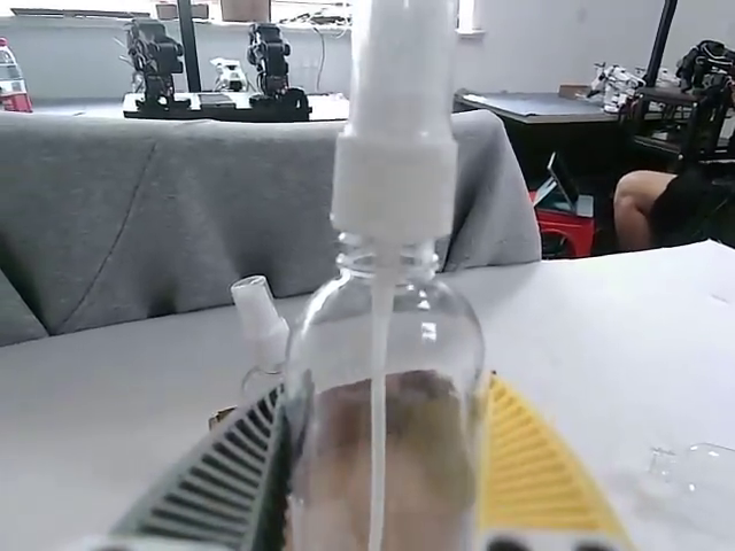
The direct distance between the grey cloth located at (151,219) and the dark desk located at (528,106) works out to one hundred sixty-nine centimetres.
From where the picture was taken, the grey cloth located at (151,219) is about forty-three centimetres away.
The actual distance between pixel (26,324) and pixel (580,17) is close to two hundred forty-seven centimetres.
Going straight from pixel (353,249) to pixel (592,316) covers forty-seven centimetres.
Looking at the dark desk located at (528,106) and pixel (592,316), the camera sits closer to pixel (592,316).
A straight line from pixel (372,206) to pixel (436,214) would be one centimetre long.
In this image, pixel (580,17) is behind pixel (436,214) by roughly two hundred seventeen centimetres.
